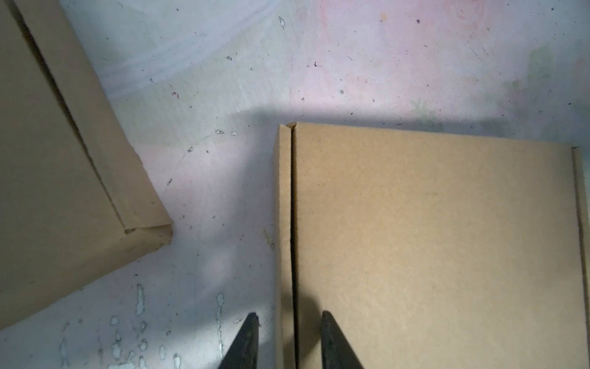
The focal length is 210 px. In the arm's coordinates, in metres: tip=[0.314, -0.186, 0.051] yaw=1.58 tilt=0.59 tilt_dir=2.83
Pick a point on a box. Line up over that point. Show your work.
Box: pixel (433, 229)
Going straight down, the gripper lands at: (285, 321)
Gap right in the picture ≈ 0.086 m
Gap up in the picture ≈ 0.037 m
Picture right, in the arm's axes = (cos(yaw), sin(yaw)) = (cos(1.58), sin(1.58)) = (-0.009, 1.000)
Picture up, in the arm's axes = (-sin(yaw), cos(yaw)) = (-1.000, -0.009)
Move = gap right × picture right + gap up × picture up = 0.086 × (-0.009, 1.000) + 0.037 × (-1.000, -0.009) = (-0.038, 0.086) m
New position = tip + move = (0.314, -0.186) + (-0.038, 0.086) = (0.276, -0.100) m
Length of the move = √((-0.038)² + 0.086²) = 0.094 m
Lined up before moving (within 0.02 m)? 0.094 ≥ 0.02, so no
